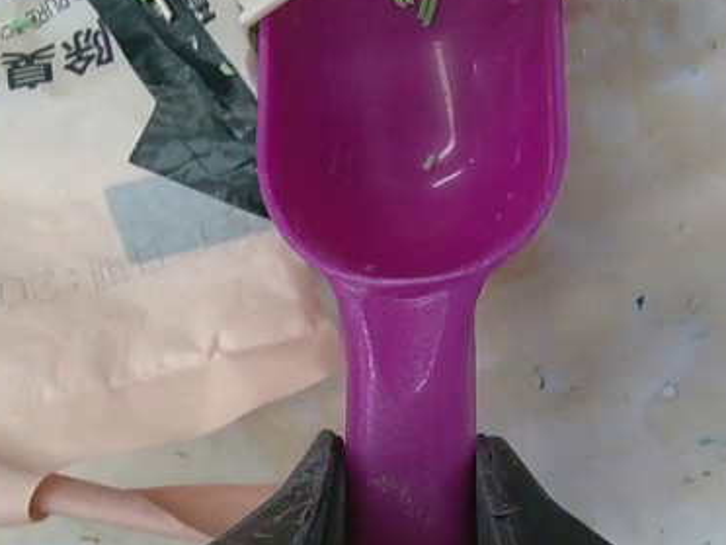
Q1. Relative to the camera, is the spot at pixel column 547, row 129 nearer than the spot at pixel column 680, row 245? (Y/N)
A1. Y

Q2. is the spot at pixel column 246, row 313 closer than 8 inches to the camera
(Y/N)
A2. Y

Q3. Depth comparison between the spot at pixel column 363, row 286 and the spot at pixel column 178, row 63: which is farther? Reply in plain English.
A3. Probably the spot at pixel column 178, row 63.

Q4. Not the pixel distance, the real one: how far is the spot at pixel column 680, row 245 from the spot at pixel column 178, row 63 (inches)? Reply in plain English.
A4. Looks like 5.2 inches.

